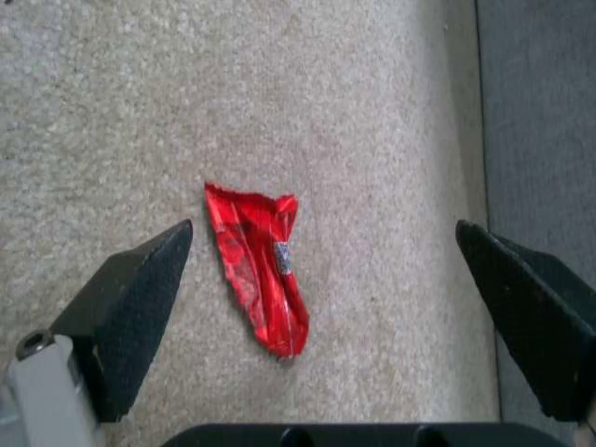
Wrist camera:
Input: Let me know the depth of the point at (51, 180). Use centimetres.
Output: Approx. 14.1 centimetres.
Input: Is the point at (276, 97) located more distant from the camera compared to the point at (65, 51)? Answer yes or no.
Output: Yes.
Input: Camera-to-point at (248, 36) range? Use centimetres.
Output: Approx. 23.1 centimetres.
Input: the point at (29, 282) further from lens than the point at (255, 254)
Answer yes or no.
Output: No.
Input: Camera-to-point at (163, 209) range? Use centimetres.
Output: Approx. 17.0 centimetres.
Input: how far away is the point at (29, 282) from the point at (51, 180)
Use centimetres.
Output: Approx. 3.6 centimetres.
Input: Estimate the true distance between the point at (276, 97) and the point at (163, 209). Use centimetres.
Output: Approx. 11.3 centimetres.
